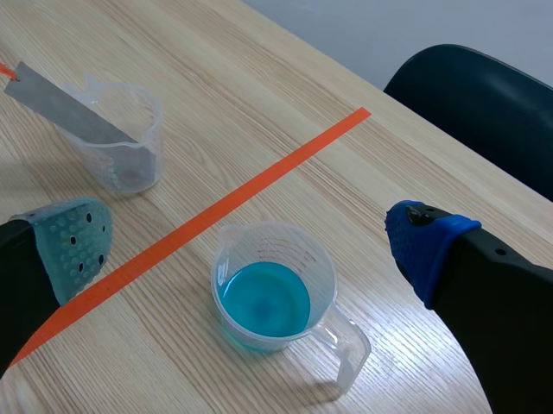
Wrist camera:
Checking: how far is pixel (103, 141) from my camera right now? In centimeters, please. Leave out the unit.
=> 33.2
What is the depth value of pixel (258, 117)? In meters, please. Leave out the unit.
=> 0.470
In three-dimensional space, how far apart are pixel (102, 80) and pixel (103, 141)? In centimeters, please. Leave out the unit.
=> 19.1
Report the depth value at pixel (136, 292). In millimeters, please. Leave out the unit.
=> 310
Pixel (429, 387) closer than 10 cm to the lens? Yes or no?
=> no
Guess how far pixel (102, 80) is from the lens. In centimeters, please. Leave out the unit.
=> 46.8
